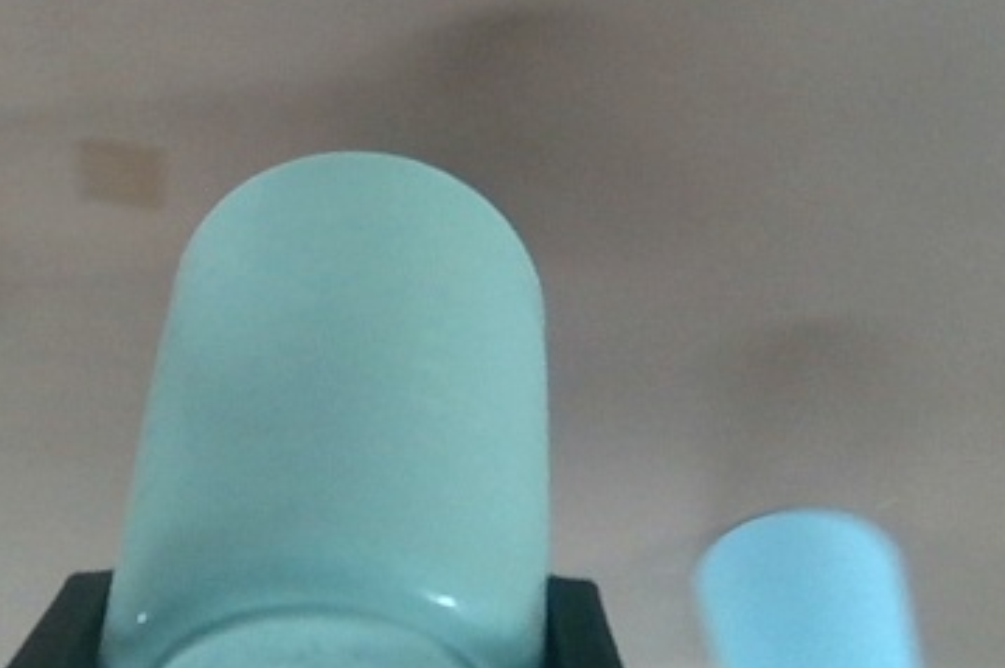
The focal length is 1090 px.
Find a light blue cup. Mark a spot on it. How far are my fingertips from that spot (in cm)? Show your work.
Where the fingertips would meet: pixel (339, 630), depth ≈ 16.4 cm
Light blue cup: pixel (327, 621), depth ≈ 12.1 cm
Forward = object depth - fingertip depth = 12.1 - 16.4 = -4.3 cm
Right of the fingertips ≈ 0.1 cm
Down from the fingertips ≈ -1.7 cm
Straight-line distance = √(forward² + right² + down²) = √((-4.3)² + 0.1² + (-1.7)²) = 4.6 cm
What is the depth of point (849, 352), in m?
0.373
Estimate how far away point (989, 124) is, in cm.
32.8
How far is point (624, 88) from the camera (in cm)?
33.6
